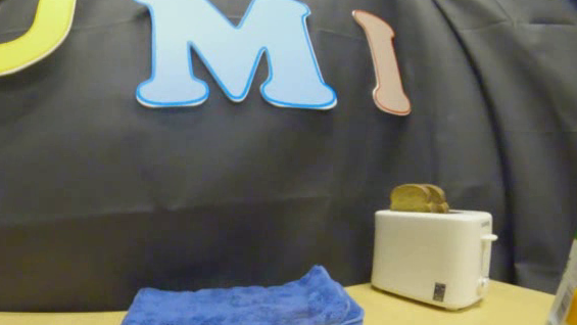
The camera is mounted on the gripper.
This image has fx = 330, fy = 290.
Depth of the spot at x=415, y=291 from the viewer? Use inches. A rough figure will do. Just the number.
21
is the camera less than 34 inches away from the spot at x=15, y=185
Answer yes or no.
Yes
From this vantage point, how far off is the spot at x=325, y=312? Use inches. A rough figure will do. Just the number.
17
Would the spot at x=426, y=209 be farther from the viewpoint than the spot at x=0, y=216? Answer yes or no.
Yes
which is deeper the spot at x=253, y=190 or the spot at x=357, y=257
spot at x=357, y=257
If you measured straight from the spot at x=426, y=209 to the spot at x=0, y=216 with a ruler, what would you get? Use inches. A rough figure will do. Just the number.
29
